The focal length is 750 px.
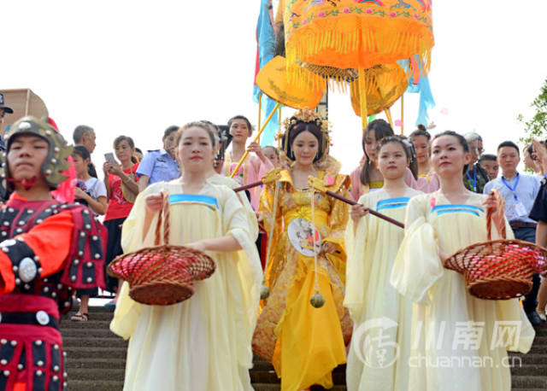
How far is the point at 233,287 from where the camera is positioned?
4.84 m

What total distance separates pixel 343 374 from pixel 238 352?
1.63 metres

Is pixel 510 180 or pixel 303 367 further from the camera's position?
pixel 510 180

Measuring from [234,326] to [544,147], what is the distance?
3.71 m

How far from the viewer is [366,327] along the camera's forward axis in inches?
215

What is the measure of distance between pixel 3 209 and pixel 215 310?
63.6 inches

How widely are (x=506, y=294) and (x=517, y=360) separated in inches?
89.7

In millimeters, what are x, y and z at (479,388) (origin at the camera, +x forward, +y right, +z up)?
(4395, 1212, -1136)

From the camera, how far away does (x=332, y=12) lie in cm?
757

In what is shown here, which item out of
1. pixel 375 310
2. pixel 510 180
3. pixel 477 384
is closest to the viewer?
pixel 477 384

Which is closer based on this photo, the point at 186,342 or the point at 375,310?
the point at 186,342

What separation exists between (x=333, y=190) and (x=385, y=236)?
0.78 m

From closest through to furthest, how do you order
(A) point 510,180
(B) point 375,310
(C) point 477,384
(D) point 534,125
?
(C) point 477,384 → (B) point 375,310 → (A) point 510,180 → (D) point 534,125

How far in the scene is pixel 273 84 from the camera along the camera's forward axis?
8938 mm

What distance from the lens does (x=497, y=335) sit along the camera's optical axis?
462 centimetres

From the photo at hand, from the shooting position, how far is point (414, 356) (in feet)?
15.7

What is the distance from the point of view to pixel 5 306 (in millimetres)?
3275

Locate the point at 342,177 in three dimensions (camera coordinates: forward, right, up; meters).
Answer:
(6.40, 0.59, 0.15)

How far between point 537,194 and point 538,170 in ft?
2.47

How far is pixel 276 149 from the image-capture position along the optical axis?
28.4ft

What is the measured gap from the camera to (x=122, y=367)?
611 centimetres

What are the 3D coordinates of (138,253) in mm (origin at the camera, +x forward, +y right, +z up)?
(4000, -727, -314)
